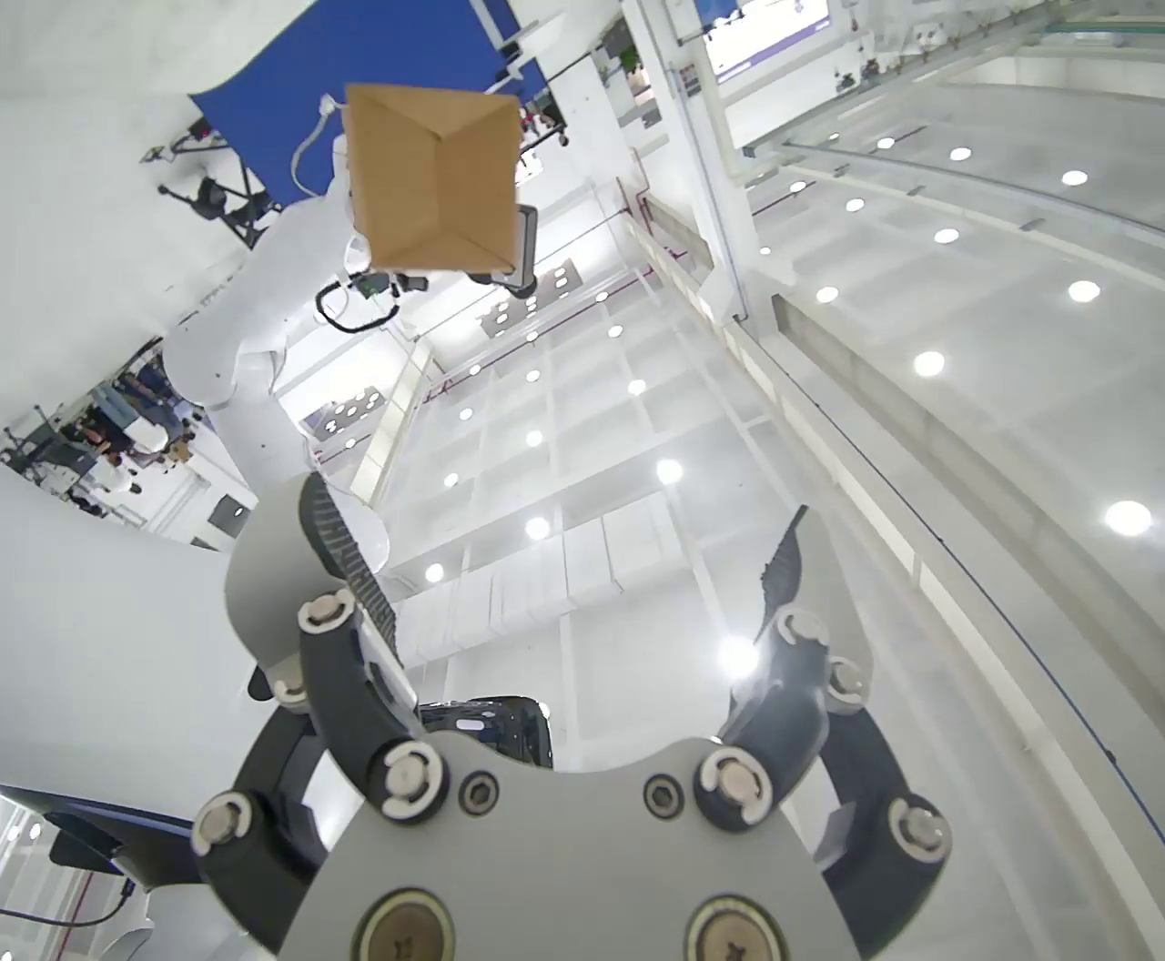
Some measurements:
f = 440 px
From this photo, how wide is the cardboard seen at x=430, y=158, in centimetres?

approximately 8.3 centimetres

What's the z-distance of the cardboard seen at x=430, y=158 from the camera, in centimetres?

approximately 21.1 centimetres

